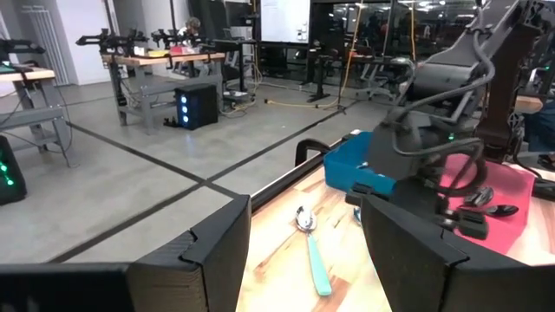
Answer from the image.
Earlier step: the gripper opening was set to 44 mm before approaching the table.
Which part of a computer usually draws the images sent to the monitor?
The graphics processor (GPU)
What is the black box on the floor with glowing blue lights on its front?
A computer tower
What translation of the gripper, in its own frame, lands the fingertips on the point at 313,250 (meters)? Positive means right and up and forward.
(0.041, -0.233, 0.273)
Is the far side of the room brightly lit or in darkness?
Brightly lit
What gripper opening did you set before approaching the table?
The gripper opening was set to 44 mm.
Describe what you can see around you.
Two dark gripper fingers reach over a wooden tabletop where a spoon lies near a blue bin and a pink bin, with another robot arm at the right. Beyond the table is a large room with a grey floor marked by dark lines. Workbenches with equipment, a whiteboard and computer towers with coloured lights stand further back.
